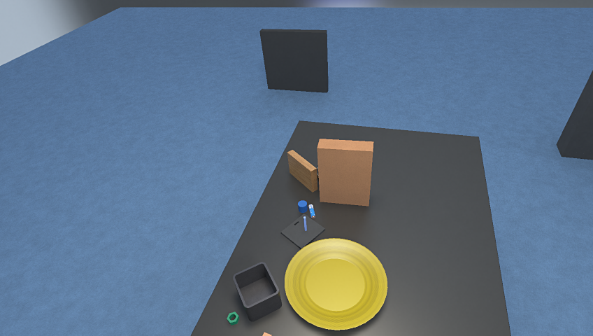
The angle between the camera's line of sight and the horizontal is 40 deg.
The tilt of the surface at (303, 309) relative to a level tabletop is 22 deg.
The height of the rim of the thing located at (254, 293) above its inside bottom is 6.4 cm.
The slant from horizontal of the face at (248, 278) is 90 deg.
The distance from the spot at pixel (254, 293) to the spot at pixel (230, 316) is 8.4 cm.
